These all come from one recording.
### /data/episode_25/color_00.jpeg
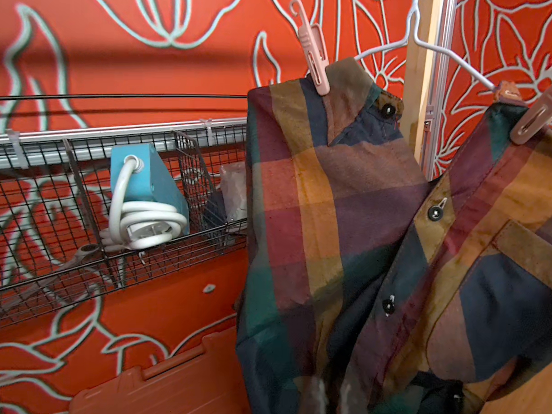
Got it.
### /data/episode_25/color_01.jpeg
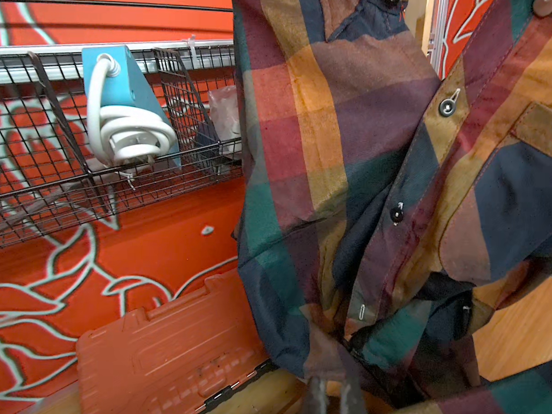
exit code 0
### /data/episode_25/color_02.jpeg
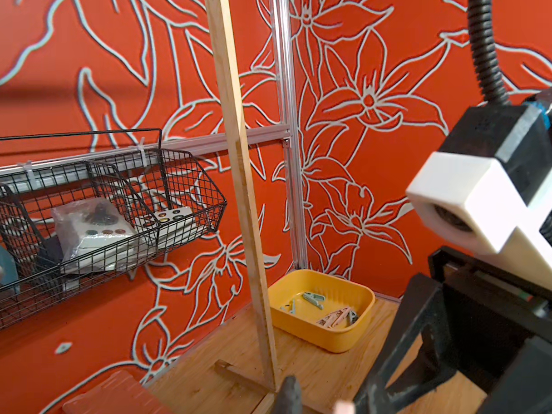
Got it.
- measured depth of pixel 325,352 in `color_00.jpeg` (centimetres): 33.7
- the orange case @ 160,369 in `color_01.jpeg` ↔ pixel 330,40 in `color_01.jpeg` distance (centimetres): 41.4
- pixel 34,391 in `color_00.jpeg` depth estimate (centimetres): 48.1
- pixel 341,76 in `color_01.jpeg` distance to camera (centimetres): 25.6
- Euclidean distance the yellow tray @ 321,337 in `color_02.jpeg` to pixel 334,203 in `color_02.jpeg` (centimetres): 37.1
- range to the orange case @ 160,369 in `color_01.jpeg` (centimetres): 42.5
